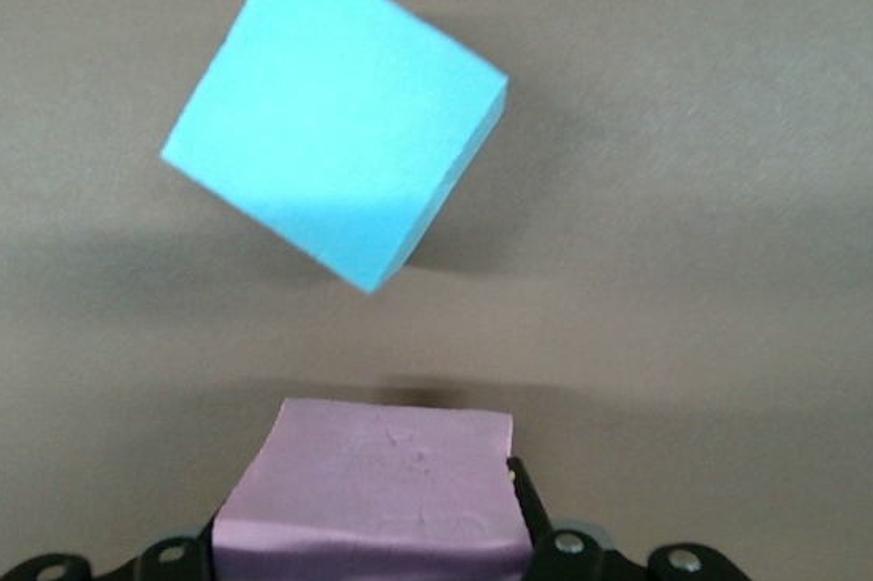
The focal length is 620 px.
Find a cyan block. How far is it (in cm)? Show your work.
Location: (335, 121)
Opposite edges: (264, 223), (403, 10)
Size in the image = √((403 - 264)² + (223 - 10)²) = 254 px
Actual size ≈ 5.8 cm
Depth = focal length · actual size / size in the image = 620 · 5.8 / 254 = 14.2 cm
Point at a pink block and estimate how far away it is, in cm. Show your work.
Location: (373, 521)
Opposite edges: (217, 517), (520, 517)
Size in the image = 520 - 217 = 303 px
Actual size ≈ 5.8 cm
Depth = focal length · actual size / size in the image = 620 · 5.8 / 303 = 11.9 cm
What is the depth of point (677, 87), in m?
0.188
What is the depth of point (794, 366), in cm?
19.4
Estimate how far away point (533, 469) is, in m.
0.204
